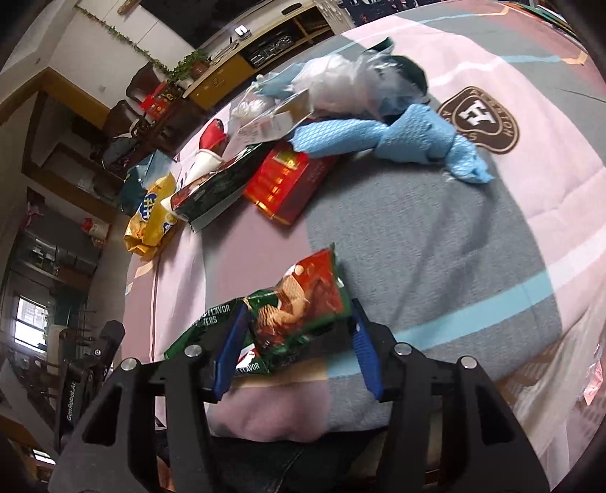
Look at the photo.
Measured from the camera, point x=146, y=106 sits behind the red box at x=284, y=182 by 1402 millimeters.
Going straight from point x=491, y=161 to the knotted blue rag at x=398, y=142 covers 71 millimeters.
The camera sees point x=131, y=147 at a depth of 1874 millimeters.
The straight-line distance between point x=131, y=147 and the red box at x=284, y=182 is 2693 millimeters.
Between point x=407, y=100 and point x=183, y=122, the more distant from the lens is point x=183, y=122.
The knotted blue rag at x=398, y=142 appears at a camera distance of 135 millimeters.
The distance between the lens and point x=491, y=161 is 112 millimeters.
